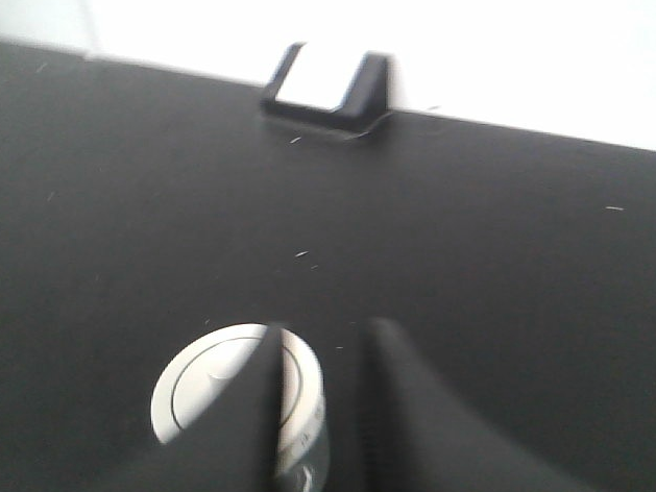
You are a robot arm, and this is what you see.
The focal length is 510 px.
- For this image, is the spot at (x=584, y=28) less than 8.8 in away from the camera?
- no
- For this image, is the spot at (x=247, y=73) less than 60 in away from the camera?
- yes
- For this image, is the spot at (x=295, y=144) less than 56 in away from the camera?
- yes
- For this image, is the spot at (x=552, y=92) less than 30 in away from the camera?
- yes
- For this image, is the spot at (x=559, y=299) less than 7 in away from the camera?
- no
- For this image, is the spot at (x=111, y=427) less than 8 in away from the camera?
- no
